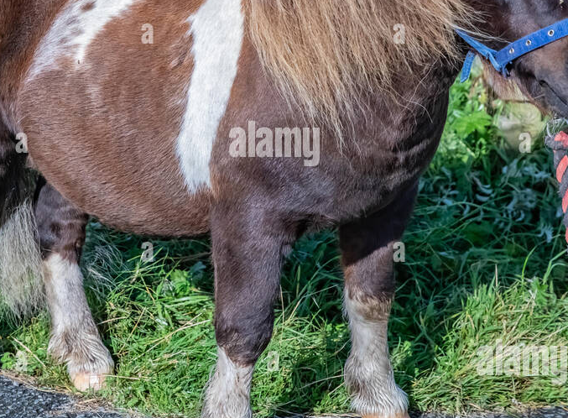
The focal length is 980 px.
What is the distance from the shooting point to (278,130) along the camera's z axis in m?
3.05

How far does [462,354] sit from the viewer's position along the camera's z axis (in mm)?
4217

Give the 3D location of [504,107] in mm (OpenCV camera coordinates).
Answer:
(1127, -521, 5019)

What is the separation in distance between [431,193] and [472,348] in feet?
3.60

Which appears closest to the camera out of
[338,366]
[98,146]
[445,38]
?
[445,38]

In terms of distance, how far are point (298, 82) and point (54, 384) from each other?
194cm

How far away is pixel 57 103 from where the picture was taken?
3561 mm

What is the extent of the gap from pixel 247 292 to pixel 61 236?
1.31 m

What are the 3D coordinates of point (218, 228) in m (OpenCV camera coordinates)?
(-0.22, 0.06, 3.24)

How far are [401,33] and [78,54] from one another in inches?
49.9

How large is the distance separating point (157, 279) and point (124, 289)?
0.57 feet

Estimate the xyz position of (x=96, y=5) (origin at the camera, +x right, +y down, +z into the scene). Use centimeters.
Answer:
(-69, -74, 356)

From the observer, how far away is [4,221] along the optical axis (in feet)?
13.8

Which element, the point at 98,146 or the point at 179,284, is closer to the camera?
the point at 98,146

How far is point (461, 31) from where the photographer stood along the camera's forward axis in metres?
2.80

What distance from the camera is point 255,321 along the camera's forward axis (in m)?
3.22

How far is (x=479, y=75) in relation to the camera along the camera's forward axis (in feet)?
17.6

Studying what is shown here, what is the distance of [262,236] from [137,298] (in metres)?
1.63

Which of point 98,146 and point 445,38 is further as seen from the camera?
point 98,146

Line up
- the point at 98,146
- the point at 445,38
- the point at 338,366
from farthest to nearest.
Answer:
1. the point at 338,366
2. the point at 98,146
3. the point at 445,38

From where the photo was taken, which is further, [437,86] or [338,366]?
[338,366]

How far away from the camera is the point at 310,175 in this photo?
10.0 feet

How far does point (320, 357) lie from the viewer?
416 cm
